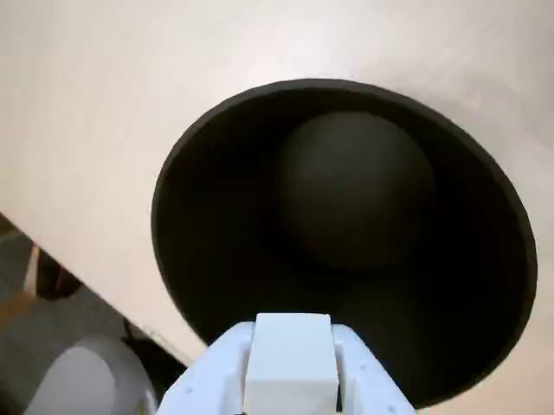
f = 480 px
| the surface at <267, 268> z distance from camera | 25.3 centimeters. |
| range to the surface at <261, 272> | 24.8 centimeters. |
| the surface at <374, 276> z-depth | 25.9 centimeters. |
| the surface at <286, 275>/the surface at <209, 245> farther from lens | The surface at <286, 275>. |
